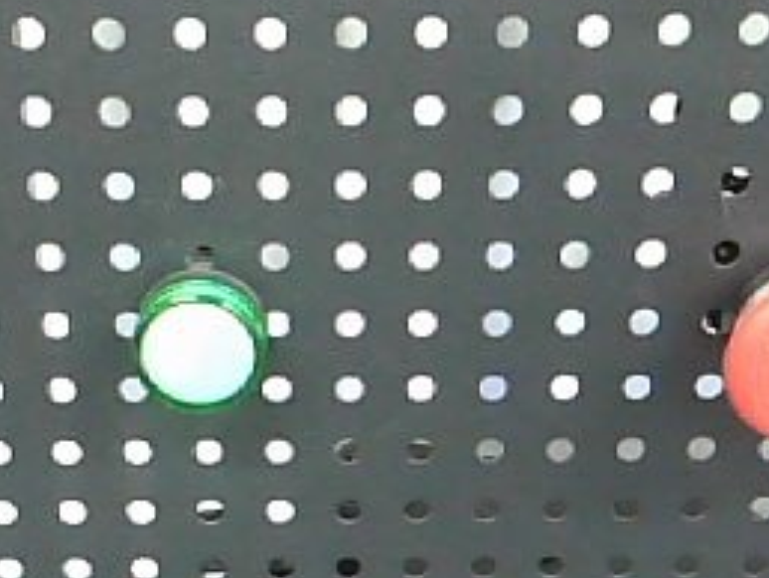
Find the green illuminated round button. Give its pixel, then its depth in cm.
(201, 338), 30.2 cm
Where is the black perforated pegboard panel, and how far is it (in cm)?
(90, 379), 32.0 cm
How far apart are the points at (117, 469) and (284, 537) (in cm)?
4.2
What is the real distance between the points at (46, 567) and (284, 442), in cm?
6.5
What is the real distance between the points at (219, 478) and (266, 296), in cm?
4.7
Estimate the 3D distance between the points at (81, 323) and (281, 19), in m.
0.078
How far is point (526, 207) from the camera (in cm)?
30.2
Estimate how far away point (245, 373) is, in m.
0.305
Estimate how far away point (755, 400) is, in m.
0.297
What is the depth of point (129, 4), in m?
0.284
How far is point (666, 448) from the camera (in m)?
0.328
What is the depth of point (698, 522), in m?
0.338
